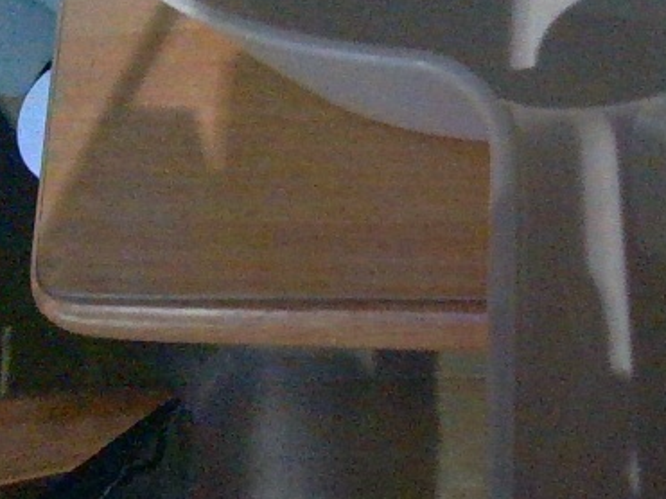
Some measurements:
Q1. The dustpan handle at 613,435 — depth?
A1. 9.2 cm

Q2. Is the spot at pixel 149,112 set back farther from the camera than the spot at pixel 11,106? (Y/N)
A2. N

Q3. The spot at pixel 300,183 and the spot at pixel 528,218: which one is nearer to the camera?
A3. The spot at pixel 528,218

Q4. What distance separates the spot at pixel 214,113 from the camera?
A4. 19.6 cm

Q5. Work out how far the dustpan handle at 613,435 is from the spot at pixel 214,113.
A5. 13.9 cm

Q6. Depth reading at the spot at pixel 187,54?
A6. 20.1 cm

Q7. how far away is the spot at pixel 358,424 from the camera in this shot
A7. 67.4 cm

